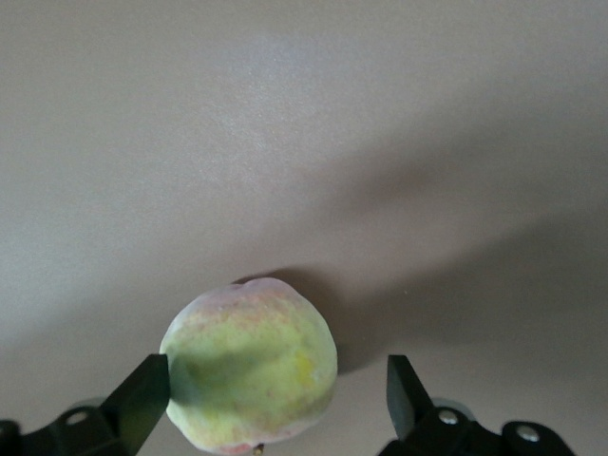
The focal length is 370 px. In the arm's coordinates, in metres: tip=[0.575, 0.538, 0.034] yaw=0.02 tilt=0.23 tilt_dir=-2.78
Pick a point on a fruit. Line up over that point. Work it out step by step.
Fruit: at (250, 362)
Spot straight below the gripper: (282, 363)
Offset right in the image ≈ -0.007 m
Offset up in the image ≈ 0.012 m
Image right, in the arm's axes = (cos(yaw), sin(yaw)) = (cos(0.02), sin(0.02)) = (1.000, 0.020)
Image up, in the arm's axes = (-sin(yaw), cos(yaw)) = (-0.020, 1.000)
Move = offset right × image right + offset up × image up = -0.007 × (1.000, 0.020) + 0.012 × (-0.020, 1.000) = (-0.007, 0.012) m
New position = tip + move = (0.575, 0.538) + (-0.007, 0.012) = (0.568, 0.550) m
Distance to move = √((-0.007)² + 0.012²) = 0.014 m
Already lined up (within 0.02 m)? 0.014 < 0.02, so yes
